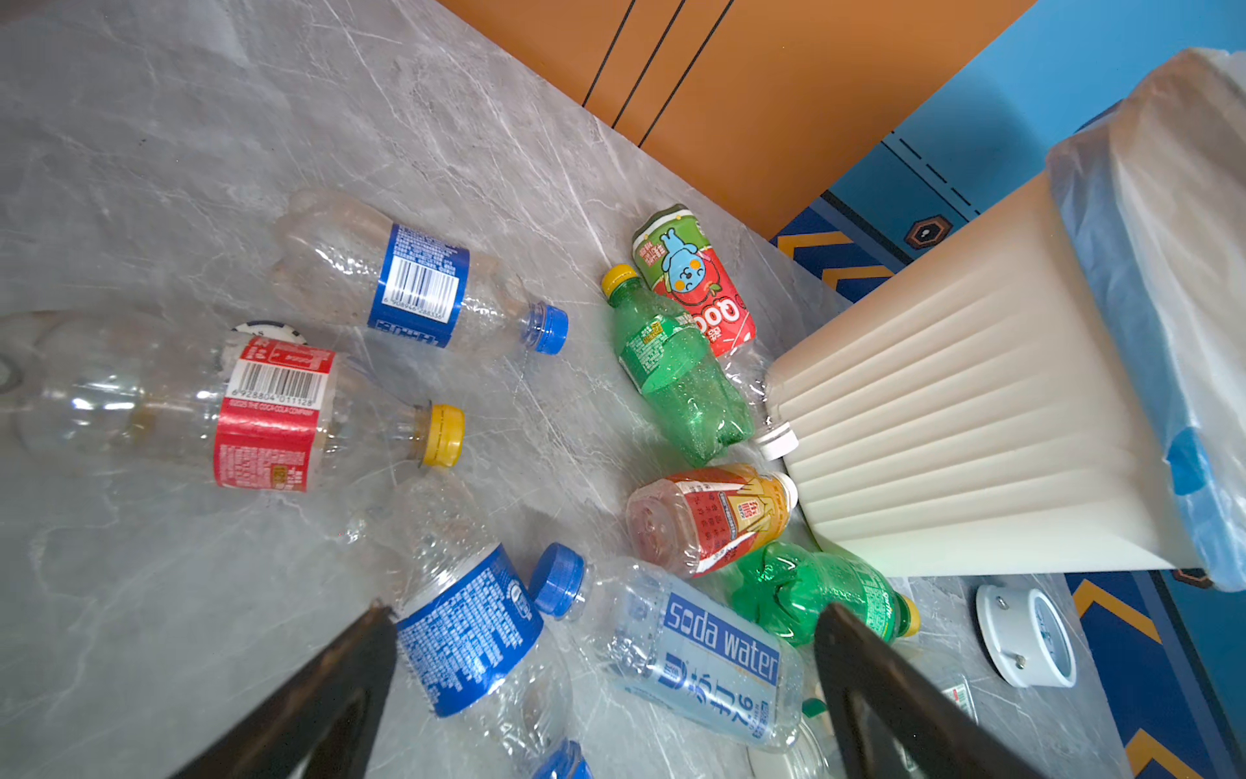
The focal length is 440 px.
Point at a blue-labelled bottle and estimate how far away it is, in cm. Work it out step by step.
Pixel: (361, 271)
Edges: (398, 335), (438, 240)
Apparent size = √((438 - 398)² + (335 - 240)²) = 103 px
Real size ≈ 5.3 cm
Distance = focal length × real size / apparent size = 440 × 5.3 / 103 = 22.6 cm
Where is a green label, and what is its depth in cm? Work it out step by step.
Pixel: (642, 355)
Edges: (629, 375), (674, 317)
Apparent size = √((674 - 629)² + (375 - 317)²) = 73 px
Real size ≈ 5.1 cm
Distance = focal length × real size / apparent size = 440 × 5.1 / 73 = 30.7 cm
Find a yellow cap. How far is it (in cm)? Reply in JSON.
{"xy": [448, 423], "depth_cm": 22.0}
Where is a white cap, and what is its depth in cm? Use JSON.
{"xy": [776, 442], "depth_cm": 34.6}
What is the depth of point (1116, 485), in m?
0.217
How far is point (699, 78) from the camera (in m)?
0.433
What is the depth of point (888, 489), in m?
0.313
